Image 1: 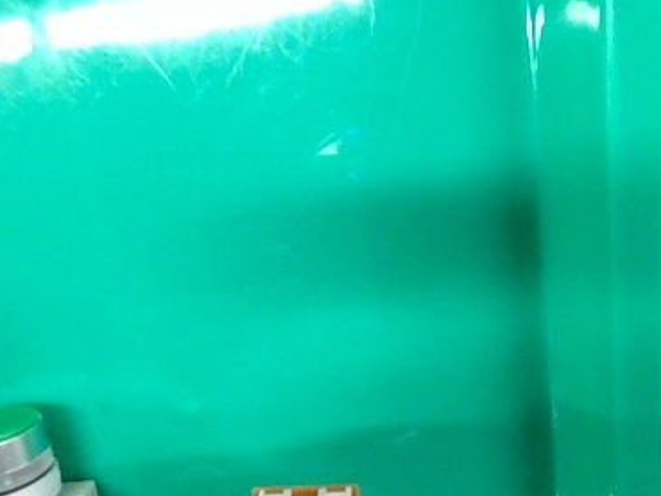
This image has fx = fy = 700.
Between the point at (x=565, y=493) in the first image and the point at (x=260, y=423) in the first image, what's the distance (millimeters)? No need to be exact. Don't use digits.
ninety-four millimetres
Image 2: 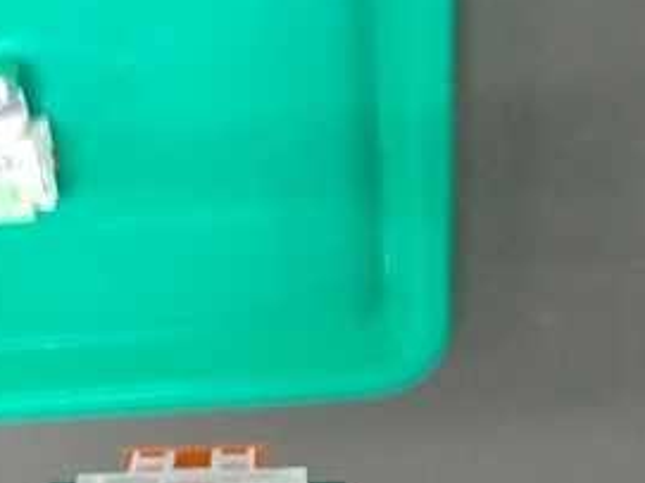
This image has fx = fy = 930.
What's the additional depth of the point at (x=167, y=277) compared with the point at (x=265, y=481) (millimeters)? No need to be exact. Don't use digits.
two hundred eighty-eight millimetres
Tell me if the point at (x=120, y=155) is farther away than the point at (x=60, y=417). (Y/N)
N
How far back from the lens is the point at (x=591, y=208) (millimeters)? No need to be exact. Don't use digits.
four hundred twenty-six millimetres
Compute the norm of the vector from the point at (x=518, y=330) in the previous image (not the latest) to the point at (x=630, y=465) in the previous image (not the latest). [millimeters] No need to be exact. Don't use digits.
forty-six millimetres
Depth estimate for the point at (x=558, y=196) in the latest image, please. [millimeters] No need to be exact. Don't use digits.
four hundred twenty-two millimetres
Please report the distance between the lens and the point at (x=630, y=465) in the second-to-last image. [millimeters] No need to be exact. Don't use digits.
one hundred seventy-two millimetres
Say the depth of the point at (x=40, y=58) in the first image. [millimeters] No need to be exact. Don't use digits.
one hundred ninety millimetres
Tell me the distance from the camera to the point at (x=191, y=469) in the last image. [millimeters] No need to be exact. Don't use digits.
one hundred forty-six millimetres
